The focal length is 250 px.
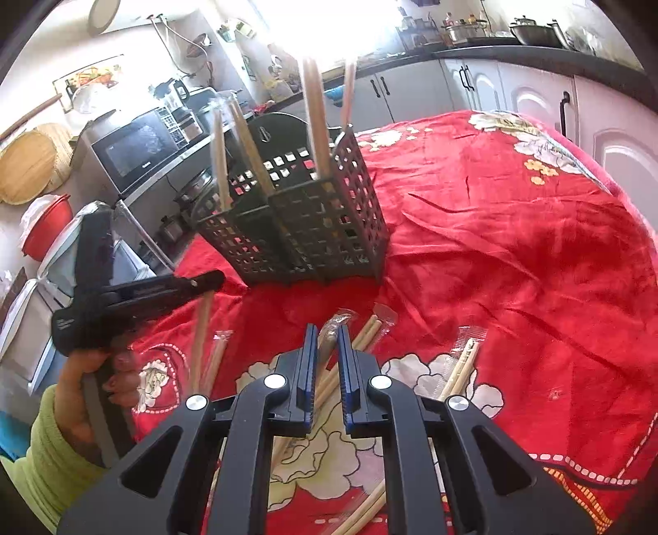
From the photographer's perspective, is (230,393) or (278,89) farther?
(278,89)

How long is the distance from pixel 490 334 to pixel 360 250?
123 mm

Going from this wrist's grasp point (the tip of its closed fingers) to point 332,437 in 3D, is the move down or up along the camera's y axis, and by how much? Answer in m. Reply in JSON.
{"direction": "down", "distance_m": 0.076}

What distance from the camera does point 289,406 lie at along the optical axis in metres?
0.07

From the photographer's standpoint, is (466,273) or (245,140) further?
(245,140)

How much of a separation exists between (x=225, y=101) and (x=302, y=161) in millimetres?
106

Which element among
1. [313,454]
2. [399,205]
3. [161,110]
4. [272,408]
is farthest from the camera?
[161,110]

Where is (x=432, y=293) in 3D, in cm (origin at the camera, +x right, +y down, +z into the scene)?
(8.1, 1.7, 18.4)

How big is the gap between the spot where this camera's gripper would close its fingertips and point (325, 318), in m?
0.09

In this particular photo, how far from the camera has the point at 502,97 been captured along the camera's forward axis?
520 mm

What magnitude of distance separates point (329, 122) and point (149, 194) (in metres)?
1.18

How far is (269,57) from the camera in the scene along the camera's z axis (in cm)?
151.6

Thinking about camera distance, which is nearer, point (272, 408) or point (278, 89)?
point (272, 408)

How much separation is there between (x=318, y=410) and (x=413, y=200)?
0.23 m

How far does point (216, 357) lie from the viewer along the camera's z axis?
9.42 inches

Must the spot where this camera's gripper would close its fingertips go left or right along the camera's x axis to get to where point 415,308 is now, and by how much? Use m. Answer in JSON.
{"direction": "right", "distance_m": 0.067}

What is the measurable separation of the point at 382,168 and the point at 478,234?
21.6 cm

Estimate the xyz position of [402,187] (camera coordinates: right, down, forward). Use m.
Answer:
(0.095, -0.105, 0.298)

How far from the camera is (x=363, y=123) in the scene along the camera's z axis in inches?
55.28

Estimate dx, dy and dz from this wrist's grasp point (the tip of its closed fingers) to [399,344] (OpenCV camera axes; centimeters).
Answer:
(5.2, 1.7, 4.3)

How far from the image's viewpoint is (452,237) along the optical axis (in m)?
0.20

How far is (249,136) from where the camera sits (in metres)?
0.22

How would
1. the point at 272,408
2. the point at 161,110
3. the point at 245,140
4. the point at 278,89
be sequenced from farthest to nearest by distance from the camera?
the point at 278,89
the point at 161,110
the point at 245,140
the point at 272,408

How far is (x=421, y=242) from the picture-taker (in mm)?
216

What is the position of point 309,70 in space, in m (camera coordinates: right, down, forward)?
(-0.010, -0.111, 0.108)

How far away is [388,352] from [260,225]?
5.94 inches

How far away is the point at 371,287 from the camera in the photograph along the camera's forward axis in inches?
8.64
